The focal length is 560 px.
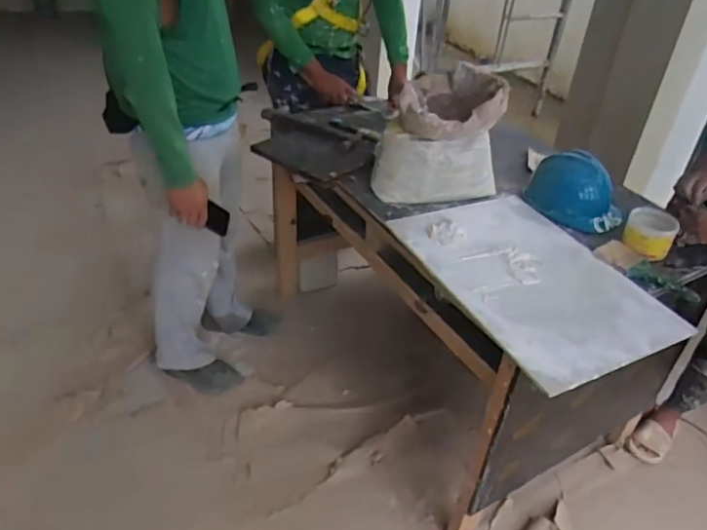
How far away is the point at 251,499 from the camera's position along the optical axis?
1.59 meters

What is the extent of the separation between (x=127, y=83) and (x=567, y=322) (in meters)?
1.05

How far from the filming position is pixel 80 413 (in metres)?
1.81

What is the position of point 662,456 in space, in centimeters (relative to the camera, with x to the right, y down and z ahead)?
(99.1, 61.5, 171.4)

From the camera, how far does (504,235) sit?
4.452 feet

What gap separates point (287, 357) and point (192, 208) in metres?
0.80

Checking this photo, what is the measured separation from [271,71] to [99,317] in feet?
3.56

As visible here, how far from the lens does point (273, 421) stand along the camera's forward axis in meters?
1.78

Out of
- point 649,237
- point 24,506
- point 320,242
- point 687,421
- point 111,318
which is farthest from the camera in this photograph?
point 320,242

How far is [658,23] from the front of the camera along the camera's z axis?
183.7cm

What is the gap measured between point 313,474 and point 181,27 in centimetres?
123.8

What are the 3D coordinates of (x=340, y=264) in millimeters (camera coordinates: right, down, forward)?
(-50, -2, 2359)

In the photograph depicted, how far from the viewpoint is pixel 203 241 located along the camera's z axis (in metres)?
1.67

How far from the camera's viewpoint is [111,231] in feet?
8.45

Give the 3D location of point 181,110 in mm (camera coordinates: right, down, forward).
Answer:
(-401, -364, 1351)

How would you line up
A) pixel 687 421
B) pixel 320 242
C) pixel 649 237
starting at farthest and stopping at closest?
pixel 320 242 > pixel 687 421 > pixel 649 237

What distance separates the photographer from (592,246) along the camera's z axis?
1.33 metres

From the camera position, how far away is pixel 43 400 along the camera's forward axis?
1.84m

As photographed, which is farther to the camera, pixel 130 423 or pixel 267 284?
pixel 267 284

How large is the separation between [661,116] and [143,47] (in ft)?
5.65

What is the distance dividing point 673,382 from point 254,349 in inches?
56.09

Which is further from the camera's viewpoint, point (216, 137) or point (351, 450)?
point (351, 450)

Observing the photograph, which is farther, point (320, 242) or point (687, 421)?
point (320, 242)
